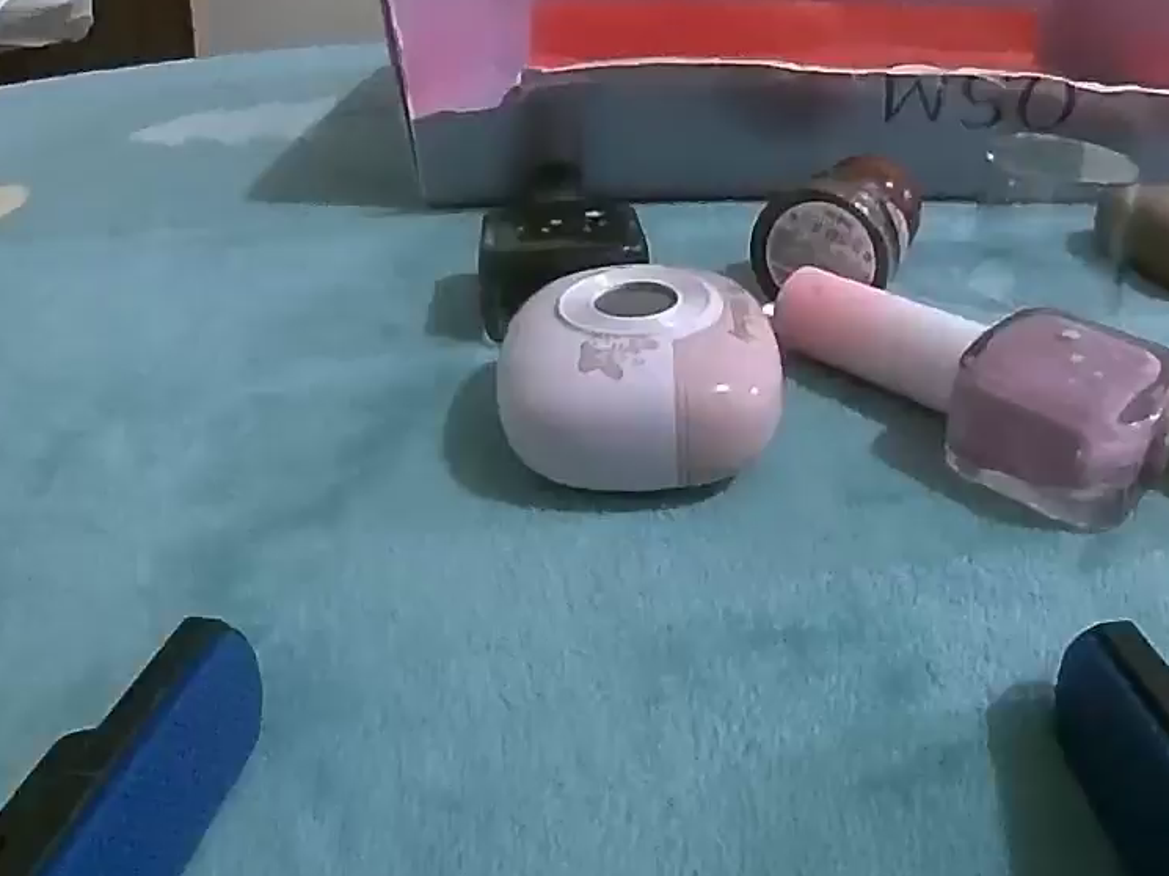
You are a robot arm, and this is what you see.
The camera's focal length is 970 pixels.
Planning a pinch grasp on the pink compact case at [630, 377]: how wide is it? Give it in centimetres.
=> The width across the pink compact case at [630, 377] works out to 4.4 cm.
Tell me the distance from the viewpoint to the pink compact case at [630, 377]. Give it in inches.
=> The pink compact case at [630, 377] sits 5.6 in from the camera.
